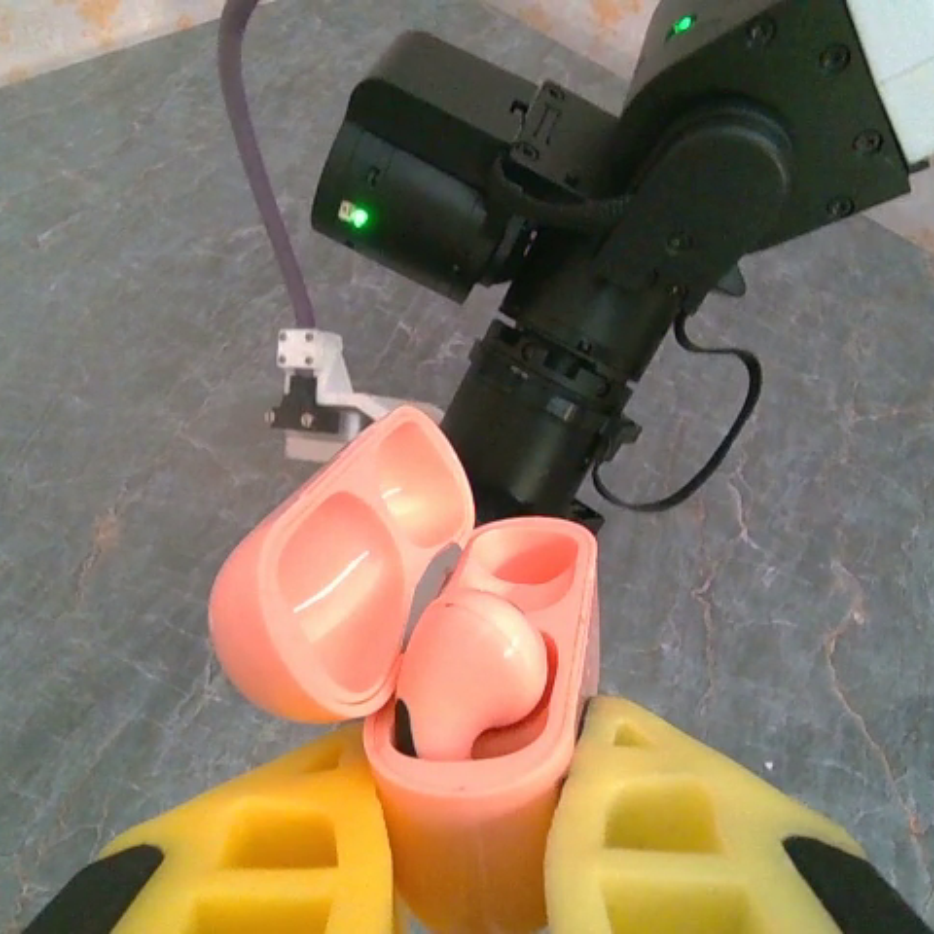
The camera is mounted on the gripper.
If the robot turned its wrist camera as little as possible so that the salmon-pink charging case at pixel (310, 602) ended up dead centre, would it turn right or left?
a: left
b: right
a
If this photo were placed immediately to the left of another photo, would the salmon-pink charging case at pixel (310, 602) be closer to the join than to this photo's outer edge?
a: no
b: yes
a
